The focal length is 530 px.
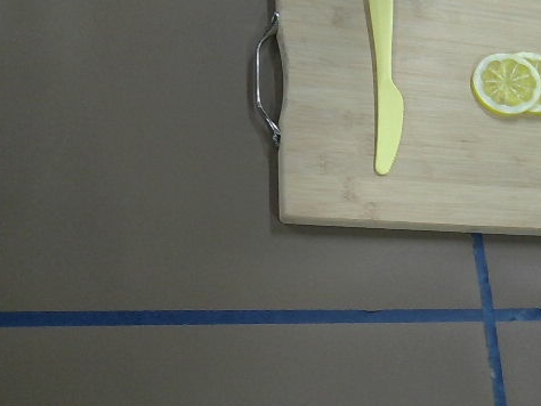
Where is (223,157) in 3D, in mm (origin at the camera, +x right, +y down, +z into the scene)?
(-36, -34, 409)

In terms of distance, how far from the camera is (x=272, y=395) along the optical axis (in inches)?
14.19

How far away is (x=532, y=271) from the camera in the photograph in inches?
16.70

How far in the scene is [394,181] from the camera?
0.407 m

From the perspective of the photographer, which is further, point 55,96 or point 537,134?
point 537,134

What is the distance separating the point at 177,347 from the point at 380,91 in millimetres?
250

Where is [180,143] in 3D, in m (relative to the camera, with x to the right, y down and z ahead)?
(-0.067, -0.045, 0.407)

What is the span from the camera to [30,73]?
40.5 centimetres

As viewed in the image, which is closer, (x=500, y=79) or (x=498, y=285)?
(x=498, y=285)

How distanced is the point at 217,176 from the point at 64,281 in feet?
0.424

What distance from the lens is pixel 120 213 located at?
1.257 feet

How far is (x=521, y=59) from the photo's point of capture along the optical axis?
1.506 ft

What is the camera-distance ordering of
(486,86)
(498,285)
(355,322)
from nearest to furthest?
(355,322)
(498,285)
(486,86)

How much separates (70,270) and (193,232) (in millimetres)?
86

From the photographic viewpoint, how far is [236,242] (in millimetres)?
390

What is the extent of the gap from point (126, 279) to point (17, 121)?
13.9 cm

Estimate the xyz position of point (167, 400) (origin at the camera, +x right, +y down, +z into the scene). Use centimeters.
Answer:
(-6.8, 13.1, 34.9)

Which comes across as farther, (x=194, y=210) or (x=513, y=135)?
(x=513, y=135)

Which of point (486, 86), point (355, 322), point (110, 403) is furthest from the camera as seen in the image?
point (486, 86)

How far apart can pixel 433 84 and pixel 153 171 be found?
0.776 feet

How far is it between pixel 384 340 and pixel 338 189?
11.7cm

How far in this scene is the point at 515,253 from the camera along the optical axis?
0.427m

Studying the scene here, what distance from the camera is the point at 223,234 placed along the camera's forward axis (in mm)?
390
